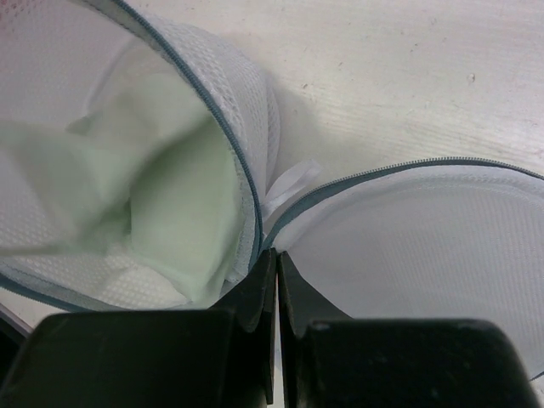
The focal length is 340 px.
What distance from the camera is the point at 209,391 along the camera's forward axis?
32 mm

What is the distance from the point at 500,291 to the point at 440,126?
3.92 inches

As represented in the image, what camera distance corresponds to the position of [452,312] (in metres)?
0.194

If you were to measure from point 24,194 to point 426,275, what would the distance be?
0.733ft

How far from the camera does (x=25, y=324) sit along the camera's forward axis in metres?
0.373

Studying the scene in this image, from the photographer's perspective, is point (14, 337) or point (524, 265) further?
point (14, 337)

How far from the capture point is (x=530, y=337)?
0.586ft

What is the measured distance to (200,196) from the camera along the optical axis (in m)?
0.192

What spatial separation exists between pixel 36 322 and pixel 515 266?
0.442m

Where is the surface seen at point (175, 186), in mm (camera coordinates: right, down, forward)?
(-61, -13, 197)

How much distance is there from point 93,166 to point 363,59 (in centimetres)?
17.9

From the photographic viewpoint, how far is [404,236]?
176 millimetres

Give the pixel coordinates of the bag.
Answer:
(246,102)

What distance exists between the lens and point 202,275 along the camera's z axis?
0.181m

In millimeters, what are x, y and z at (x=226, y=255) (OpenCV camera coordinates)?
(-27, 24, 173)

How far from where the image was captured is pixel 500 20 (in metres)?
0.184

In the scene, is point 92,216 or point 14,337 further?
point 14,337

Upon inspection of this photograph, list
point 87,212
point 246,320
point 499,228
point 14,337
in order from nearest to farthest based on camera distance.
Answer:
point 246,320 < point 499,228 < point 87,212 < point 14,337
